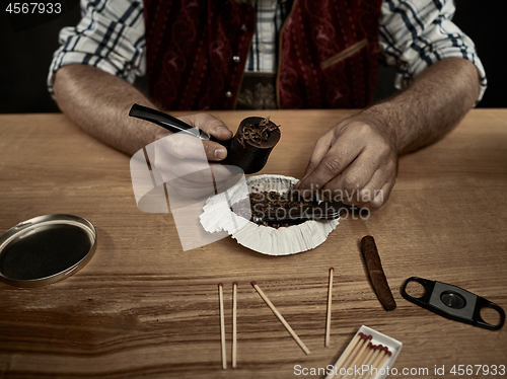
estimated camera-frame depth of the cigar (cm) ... 36.3
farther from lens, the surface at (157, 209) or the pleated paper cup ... surface at (157, 209)
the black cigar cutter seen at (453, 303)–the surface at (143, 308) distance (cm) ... 25.0
